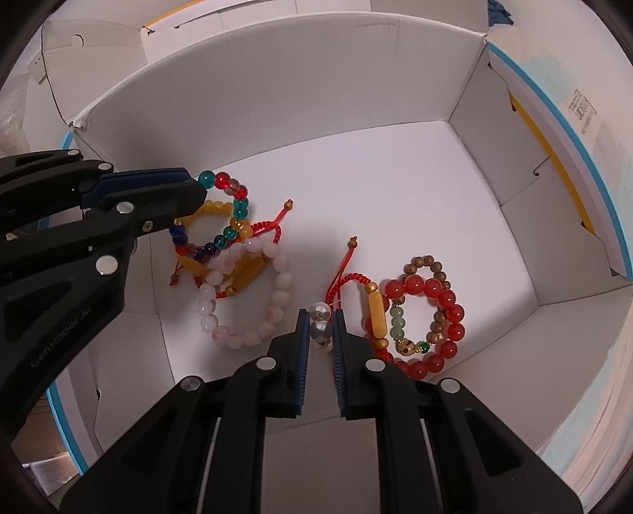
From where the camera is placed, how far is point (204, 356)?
0.509 feet

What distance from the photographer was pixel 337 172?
194 millimetres

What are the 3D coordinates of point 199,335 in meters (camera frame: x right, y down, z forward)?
(-0.092, 0.059, 0.159)

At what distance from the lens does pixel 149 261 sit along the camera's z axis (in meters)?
0.171

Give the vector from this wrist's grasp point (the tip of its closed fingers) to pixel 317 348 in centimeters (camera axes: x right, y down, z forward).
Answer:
(-0.5, 2.5, 2.8)

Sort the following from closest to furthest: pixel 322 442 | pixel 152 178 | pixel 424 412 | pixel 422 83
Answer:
pixel 424 412, pixel 152 178, pixel 322 442, pixel 422 83

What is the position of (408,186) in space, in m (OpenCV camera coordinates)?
(0.073, -0.060, 0.192)

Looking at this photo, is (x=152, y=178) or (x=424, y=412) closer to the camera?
(x=424, y=412)

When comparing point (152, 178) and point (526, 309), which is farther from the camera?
point (526, 309)

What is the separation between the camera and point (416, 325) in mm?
161

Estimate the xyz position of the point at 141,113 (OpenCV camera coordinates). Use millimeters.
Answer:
(-124, -98, 109)

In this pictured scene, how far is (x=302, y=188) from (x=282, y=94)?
0.077m

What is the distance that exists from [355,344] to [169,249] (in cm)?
17.0

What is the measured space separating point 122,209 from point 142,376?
0.400 feet

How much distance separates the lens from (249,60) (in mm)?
112

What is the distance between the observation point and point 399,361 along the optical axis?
5.86 inches

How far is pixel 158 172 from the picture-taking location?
0.299 feet

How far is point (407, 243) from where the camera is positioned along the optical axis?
0.178m

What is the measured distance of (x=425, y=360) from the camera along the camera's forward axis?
151mm

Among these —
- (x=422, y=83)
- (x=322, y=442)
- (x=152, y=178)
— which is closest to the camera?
(x=152, y=178)

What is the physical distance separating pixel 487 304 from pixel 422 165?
0.136m

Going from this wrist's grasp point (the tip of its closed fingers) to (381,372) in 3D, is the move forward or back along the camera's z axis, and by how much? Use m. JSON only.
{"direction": "back", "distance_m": 0.056}

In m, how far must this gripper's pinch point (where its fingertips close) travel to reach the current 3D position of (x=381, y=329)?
0.037

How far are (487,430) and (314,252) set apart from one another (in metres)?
0.151

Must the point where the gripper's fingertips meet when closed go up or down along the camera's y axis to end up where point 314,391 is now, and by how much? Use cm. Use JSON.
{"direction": "down", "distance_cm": 5.7}

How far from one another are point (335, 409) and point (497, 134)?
0.264 metres

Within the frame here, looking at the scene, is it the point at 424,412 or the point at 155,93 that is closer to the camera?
the point at 424,412
